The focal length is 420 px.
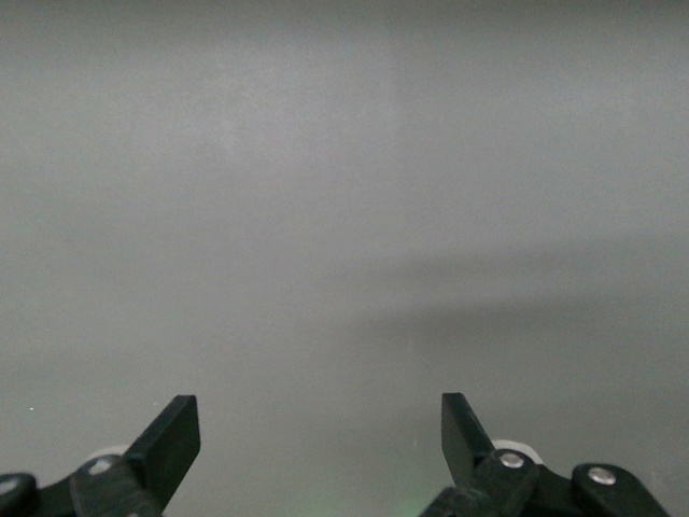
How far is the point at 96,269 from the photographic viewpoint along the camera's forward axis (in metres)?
0.571

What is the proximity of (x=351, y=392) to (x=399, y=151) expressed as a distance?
0.344 meters

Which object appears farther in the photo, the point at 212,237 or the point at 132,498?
the point at 212,237

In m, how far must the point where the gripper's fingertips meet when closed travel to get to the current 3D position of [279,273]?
0.415

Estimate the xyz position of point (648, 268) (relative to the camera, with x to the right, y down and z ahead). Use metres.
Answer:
(0.408, 0.008, 0.561)

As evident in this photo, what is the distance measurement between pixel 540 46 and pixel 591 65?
67 mm

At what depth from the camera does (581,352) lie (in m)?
0.589

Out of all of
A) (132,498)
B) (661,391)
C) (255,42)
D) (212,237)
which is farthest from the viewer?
(661,391)

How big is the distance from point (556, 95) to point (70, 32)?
1.977 feet

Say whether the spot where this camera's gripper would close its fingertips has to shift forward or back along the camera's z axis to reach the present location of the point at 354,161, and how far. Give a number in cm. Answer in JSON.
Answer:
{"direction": "forward", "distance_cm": 37.1}

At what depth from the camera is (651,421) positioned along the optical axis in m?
0.610

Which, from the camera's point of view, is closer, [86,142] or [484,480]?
[484,480]

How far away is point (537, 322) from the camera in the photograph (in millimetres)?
579

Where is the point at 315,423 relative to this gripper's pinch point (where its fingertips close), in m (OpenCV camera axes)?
(-0.037, 0.176, 0.453)

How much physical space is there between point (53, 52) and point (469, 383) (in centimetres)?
69.9

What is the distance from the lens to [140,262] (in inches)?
22.35

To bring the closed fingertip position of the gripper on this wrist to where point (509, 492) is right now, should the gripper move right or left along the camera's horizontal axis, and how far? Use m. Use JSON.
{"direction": "right", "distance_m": 0.047}

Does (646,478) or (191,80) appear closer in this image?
(191,80)

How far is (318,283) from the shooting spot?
22.49 inches

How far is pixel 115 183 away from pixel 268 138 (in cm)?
21.2

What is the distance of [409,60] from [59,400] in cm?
68.4

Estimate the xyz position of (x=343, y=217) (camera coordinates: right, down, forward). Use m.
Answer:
(-0.005, -0.061, 0.551)

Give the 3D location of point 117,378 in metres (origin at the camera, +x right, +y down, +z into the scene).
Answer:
(-0.336, 0.169, 0.605)

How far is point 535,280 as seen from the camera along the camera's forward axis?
0.566 metres

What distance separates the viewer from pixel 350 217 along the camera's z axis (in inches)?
21.70

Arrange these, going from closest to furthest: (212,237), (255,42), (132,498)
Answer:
(132,498) → (255,42) → (212,237)

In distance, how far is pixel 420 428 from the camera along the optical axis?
2.024 ft
